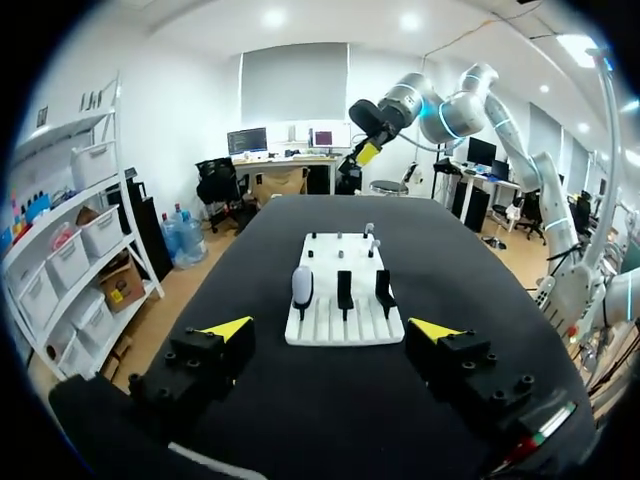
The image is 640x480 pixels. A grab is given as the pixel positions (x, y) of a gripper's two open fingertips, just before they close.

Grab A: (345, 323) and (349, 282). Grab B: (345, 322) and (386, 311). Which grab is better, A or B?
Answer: A

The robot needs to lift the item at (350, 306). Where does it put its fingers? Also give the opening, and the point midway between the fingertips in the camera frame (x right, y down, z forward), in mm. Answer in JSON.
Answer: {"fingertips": [[329, 300], [358, 299]], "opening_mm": 41, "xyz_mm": [21, 82, 299]}

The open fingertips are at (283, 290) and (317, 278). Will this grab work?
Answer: Yes

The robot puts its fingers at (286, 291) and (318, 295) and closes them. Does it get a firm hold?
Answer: Yes

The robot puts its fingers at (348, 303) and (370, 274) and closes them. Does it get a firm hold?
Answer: No

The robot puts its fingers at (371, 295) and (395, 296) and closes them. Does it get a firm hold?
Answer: Yes

